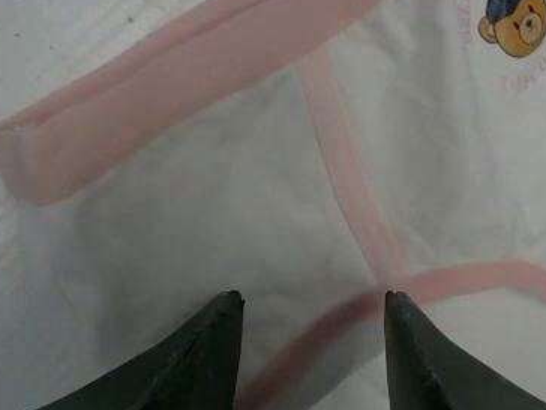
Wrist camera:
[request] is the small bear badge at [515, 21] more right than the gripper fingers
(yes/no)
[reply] yes
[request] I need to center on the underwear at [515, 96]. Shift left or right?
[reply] right
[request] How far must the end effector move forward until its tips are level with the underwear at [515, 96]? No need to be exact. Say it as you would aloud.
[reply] six centimetres
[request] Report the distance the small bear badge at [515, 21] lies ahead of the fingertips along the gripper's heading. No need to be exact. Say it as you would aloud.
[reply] seven centimetres
